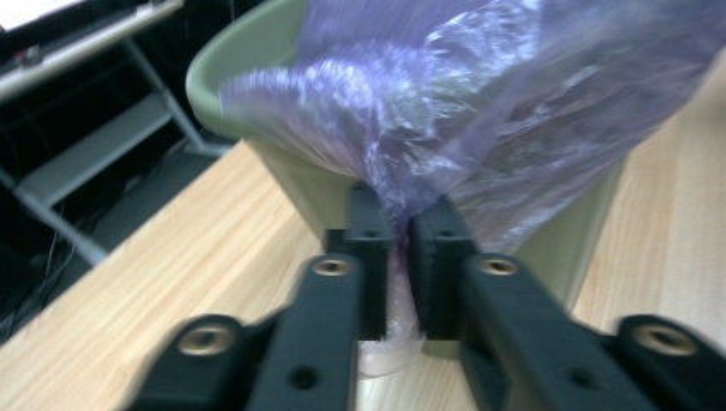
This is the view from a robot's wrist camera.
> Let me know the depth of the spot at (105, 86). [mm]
It's roughly 1780 millimetres from the lens.
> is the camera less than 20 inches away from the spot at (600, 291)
Yep.
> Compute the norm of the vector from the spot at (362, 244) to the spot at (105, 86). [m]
The distance is about 2.187 metres.
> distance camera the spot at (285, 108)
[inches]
About 4.0 inches from the camera.
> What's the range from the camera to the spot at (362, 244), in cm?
The camera is 8.0 centimetres from the spot at (362, 244).
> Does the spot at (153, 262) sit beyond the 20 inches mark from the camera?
Nope.
